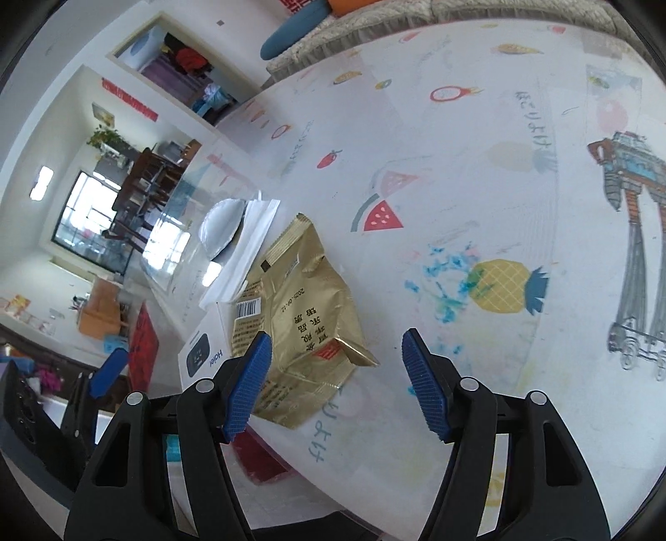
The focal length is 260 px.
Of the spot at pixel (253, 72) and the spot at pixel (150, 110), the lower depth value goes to the spot at pixel (150, 110).
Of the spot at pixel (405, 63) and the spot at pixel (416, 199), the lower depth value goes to the spot at pixel (416, 199).
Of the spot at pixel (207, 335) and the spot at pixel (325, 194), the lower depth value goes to the spot at pixel (207, 335).
